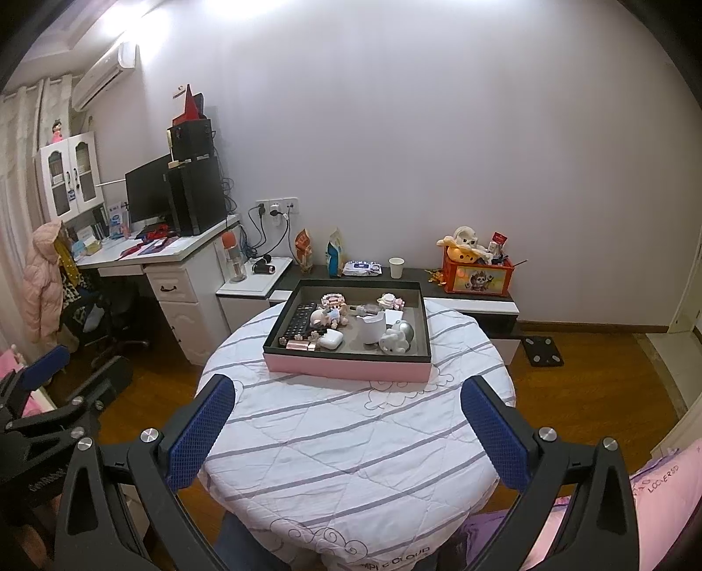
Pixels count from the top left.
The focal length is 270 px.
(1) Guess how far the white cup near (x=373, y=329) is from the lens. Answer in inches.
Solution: 19.3 inches
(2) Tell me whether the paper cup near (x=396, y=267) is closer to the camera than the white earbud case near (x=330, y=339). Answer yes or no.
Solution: no
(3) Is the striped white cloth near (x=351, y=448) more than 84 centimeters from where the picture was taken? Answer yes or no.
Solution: no
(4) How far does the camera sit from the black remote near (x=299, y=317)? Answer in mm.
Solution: 569 millimeters
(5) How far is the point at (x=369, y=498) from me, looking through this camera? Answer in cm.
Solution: 26.9 centimeters
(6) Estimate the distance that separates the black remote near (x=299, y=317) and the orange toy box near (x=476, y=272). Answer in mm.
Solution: 903 millimeters
